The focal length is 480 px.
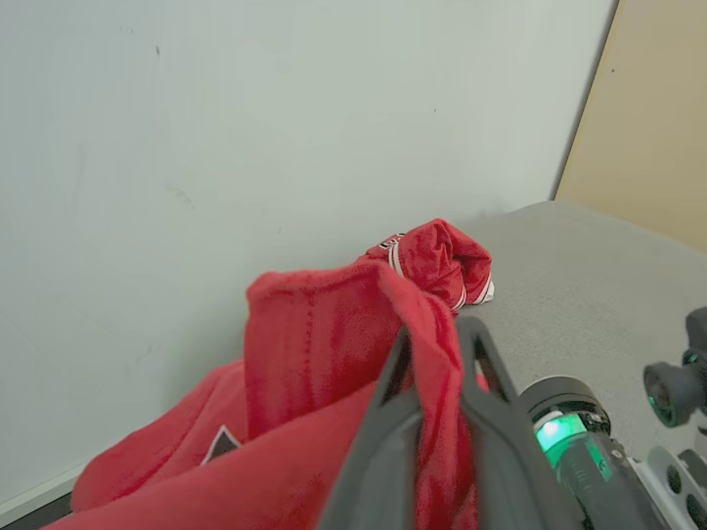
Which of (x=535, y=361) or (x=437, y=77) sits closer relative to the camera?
(x=535, y=361)

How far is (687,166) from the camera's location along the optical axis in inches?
55.89

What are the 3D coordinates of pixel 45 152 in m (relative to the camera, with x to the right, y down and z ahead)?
(-0.307, -0.113, 0.531)

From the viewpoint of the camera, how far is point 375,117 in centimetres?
87.0

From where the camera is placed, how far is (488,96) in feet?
3.711

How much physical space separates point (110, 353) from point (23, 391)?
0.330ft

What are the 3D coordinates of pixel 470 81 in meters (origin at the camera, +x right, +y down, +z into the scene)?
(0.261, -0.407, 1.048)

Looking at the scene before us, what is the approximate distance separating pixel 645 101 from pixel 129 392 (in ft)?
5.445

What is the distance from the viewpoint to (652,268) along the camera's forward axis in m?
0.866

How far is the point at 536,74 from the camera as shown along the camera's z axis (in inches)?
49.94

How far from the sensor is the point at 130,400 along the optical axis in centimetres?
71.9

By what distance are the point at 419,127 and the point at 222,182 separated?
44.7 centimetres

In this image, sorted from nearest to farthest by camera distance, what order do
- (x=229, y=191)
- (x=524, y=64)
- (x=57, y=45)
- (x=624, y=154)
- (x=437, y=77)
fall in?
1. (x=57, y=45)
2. (x=229, y=191)
3. (x=437, y=77)
4. (x=524, y=64)
5. (x=624, y=154)

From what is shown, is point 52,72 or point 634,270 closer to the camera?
point 52,72

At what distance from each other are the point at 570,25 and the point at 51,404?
1490 mm

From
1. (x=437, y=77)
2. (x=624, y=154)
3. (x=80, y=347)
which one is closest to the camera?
(x=80, y=347)

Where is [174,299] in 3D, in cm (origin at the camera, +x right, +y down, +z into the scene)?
(-24.7, 5.0, 71.2)

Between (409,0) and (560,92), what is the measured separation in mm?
844

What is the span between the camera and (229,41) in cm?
62.7

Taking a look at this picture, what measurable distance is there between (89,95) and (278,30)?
0.255m

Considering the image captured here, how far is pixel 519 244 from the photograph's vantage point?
870 millimetres

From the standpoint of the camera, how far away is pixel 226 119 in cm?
66.4

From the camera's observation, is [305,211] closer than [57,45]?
No
